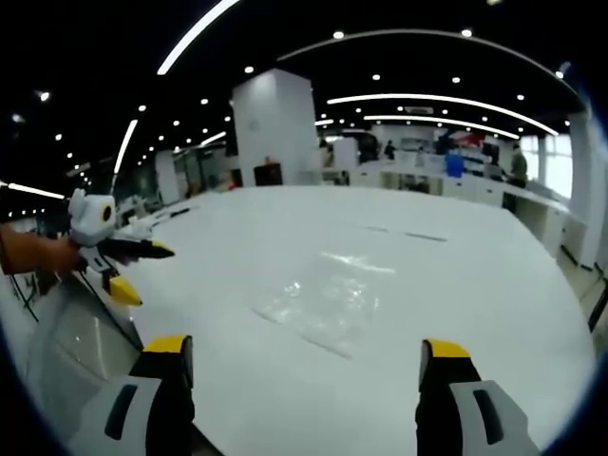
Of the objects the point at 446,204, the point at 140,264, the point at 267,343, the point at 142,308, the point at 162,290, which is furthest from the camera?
the point at 446,204

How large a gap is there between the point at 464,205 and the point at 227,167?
4.673 metres

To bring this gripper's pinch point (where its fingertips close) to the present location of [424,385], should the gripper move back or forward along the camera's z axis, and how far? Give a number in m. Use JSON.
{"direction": "back", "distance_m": 0.067}

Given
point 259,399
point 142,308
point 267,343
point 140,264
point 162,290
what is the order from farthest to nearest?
point 140,264, point 162,290, point 142,308, point 267,343, point 259,399

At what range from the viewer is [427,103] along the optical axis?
3.563 m

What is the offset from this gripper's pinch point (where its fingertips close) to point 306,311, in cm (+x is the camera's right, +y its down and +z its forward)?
(-0.9, 4.7, 15.7)

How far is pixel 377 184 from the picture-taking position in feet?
7.209

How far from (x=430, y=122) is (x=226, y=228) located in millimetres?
5878

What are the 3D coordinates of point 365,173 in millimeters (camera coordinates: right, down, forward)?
(707, -801, 2190)

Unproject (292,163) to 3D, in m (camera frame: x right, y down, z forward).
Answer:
(-0.185, -1.115, 2.729)

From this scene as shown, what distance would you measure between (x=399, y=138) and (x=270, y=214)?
5313 millimetres

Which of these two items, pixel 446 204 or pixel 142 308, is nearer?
pixel 142 308

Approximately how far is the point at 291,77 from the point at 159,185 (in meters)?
3.779

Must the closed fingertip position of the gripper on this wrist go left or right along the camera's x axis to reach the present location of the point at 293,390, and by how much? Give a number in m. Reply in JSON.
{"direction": "left", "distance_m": 0.024}

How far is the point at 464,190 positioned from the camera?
5.568 feet

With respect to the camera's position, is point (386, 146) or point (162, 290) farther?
point (386, 146)

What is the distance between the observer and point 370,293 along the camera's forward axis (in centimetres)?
30.4

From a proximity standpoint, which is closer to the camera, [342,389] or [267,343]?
[342,389]

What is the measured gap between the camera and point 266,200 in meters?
0.981

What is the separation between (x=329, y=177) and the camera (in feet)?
9.678

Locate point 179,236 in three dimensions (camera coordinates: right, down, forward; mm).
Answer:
(-473, -21, 650)

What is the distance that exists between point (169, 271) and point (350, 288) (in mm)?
423

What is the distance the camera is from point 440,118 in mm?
3763

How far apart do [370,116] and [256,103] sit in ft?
11.410

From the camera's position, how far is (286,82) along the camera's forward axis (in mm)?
2248

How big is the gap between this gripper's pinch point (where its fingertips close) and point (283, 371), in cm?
11.8

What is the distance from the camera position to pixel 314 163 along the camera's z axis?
2.615 m
